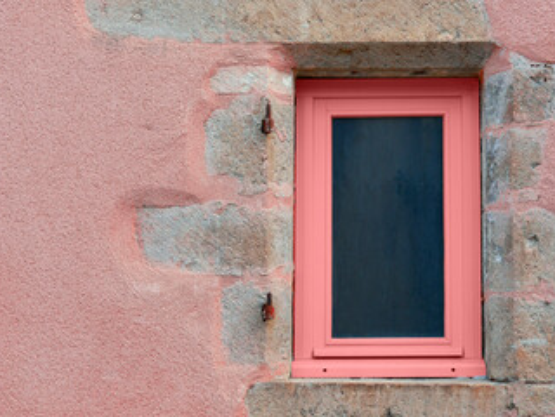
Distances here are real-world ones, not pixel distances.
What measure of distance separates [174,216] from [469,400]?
2.97ft

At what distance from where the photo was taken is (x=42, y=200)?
279 centimetres

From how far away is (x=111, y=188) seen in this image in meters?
2.79

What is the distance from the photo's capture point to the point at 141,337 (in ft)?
9.00

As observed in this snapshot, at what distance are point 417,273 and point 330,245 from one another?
25 centimetres

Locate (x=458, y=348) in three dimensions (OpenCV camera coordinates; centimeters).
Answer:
(50, 38, 291)

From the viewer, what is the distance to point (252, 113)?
283 cm

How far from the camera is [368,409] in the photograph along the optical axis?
2.73 m

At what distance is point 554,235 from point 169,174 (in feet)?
3.36

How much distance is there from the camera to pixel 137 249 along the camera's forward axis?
9.15ft

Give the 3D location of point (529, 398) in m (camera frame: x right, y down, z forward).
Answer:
(0.65, 0.49, 2.74)

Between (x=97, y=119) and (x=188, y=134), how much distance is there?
25 centimetres

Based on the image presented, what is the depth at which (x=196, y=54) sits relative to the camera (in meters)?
2.83

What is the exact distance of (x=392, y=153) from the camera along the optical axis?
2978 millimetres

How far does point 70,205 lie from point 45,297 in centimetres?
25

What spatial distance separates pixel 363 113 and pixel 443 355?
0.71 meters

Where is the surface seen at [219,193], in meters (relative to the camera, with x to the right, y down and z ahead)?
(-0.16, -0.04, 2.80)

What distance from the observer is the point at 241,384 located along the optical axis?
274 cm
